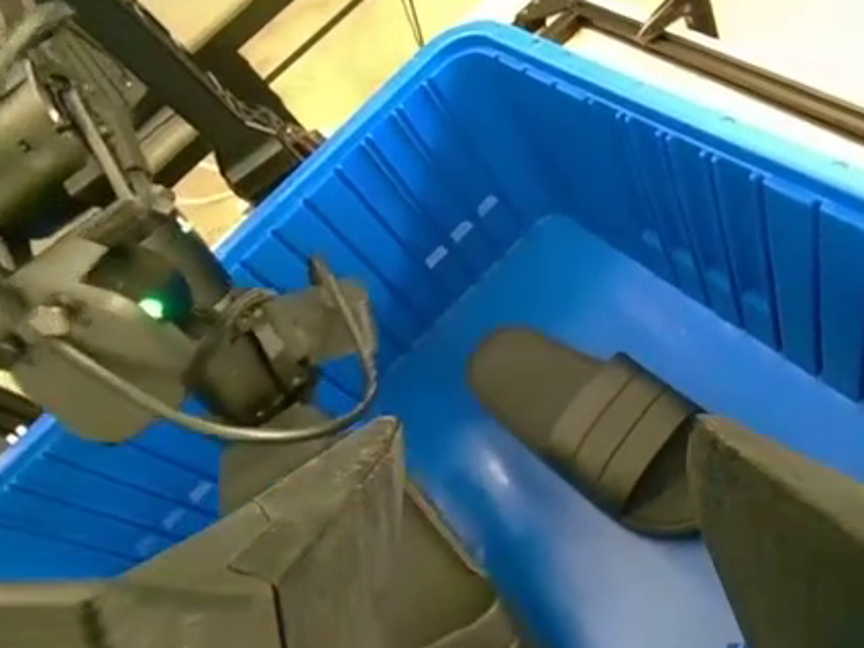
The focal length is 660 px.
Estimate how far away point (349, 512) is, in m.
0.08
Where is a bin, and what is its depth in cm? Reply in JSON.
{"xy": [530, 194], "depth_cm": 59.6}
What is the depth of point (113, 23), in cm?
49.8
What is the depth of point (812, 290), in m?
0.37
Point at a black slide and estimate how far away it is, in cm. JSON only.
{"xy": [585, 408], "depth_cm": 46.7}
